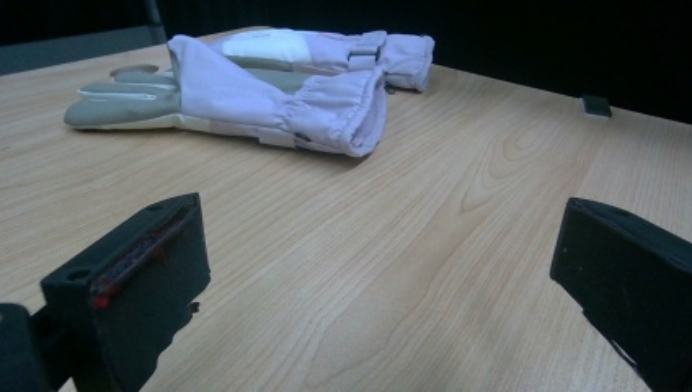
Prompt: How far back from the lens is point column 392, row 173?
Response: 23.8 centimetres

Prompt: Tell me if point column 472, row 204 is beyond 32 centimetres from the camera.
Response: no

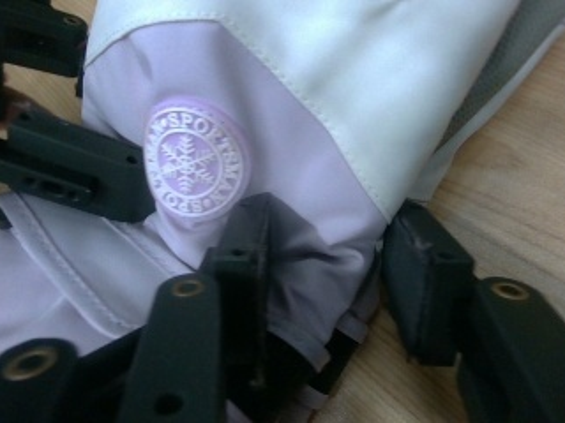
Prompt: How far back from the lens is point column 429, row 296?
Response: 7.1 centimetres

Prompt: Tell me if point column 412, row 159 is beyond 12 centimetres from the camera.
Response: no

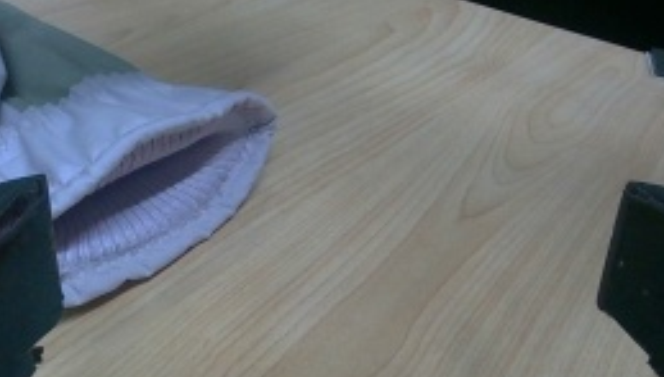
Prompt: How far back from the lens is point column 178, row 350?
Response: 15.0 centimetres

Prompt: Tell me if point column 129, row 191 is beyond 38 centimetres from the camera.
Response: no

